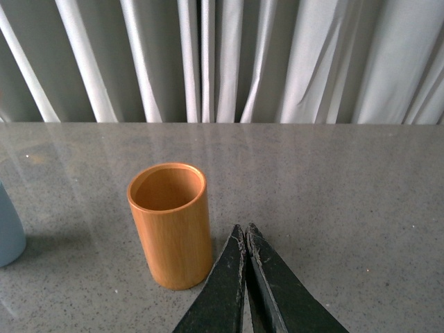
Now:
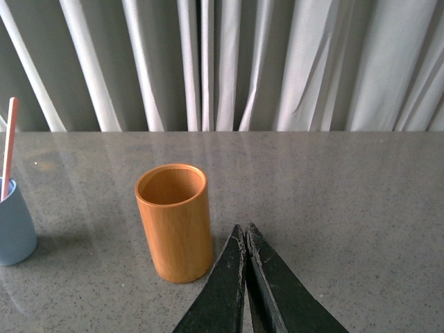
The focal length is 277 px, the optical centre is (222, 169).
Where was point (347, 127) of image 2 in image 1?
[355, 118]
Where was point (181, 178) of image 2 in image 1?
[178, 179]
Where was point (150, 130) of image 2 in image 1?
[148, 121]
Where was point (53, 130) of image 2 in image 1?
[46, 121]
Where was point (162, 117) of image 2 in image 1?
[160, 107]
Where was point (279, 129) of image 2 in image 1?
[282, 121]
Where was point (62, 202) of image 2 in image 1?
[54, 199]
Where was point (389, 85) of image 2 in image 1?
[401, 76]
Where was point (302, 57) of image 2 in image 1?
[309, 44]
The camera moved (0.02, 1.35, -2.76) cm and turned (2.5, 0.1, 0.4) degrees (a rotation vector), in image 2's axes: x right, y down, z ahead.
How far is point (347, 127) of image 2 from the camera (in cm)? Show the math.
In image 1: (355, 118)
Lens distortion: small
Without the rotation = (355, 118) rotated by (-2.5, -0.1, -0.4) degrees = (353, 130)
Disparity in x = 353 - 347 = 6 px, too small to triangulate
Estimated depth ≈ 70.2 cm
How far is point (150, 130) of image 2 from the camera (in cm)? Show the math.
In image 1: (148, 121)
Lens distortion: small
Without the rotation = (148, 121) rotated by (-2.5, -0.1, -0.4) degrees = (148, 134)
Disparity in y = 134 - 130 = 4 px, too small to triangulate
Estimated depth ≈ 71.6 cm
